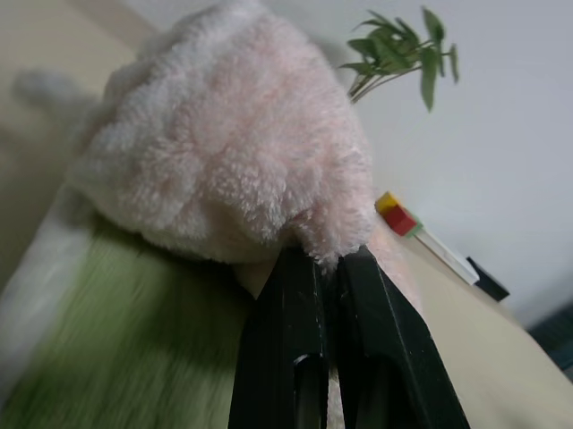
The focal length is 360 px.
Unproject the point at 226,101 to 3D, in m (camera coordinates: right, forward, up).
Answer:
(-0.013, 0.077, 0.025)

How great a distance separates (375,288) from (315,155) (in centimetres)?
3.1

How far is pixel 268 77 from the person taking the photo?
0.271 feet

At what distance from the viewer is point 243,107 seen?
0.078m

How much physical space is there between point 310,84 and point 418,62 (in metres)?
0.471

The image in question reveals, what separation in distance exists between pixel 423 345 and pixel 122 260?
77mm

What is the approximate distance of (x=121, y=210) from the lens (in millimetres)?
81

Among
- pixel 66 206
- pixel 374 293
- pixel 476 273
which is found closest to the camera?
pixel 374 293

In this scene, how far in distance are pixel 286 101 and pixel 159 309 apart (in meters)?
0.063

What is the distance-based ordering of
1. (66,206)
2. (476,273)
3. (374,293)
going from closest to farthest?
(374,293) → (66,206) → (476,273)

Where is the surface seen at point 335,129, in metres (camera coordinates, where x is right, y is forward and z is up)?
(0.011, 0.083, 0.020)

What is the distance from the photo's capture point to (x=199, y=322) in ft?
0.320

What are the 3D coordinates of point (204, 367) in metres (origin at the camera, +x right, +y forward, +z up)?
(-0.021, 0.090, -0.039)

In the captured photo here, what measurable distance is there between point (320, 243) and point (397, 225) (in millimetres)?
639

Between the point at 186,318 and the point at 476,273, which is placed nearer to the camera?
the point at 186,318

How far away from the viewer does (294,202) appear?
7.5 cm

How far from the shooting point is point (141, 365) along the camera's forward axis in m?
0.082

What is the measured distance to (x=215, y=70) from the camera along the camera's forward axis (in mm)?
80

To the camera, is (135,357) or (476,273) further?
(476,273)

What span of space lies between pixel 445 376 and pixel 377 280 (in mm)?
21

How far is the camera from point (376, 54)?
0.481 meters

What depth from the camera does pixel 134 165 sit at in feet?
0.250

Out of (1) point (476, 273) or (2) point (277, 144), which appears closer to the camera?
(2) point (277, 144)
